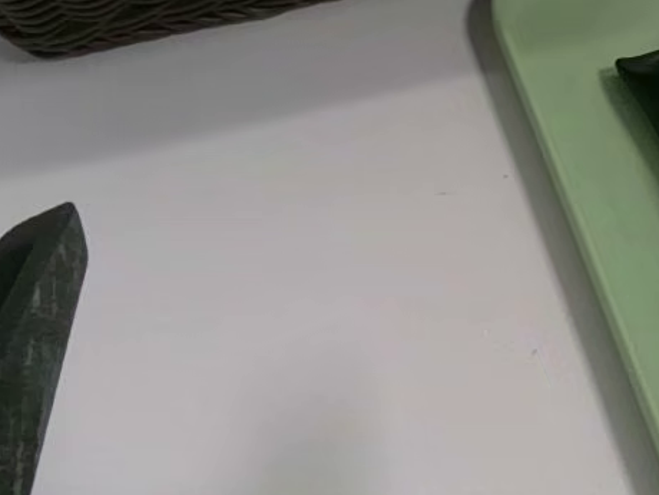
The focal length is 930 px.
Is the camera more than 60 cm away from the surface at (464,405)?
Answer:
No.
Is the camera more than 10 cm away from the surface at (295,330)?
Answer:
Yes.
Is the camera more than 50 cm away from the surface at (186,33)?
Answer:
No.
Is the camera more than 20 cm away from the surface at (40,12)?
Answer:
Yes.
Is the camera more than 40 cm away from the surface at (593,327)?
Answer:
No.
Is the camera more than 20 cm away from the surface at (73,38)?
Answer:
Yes.
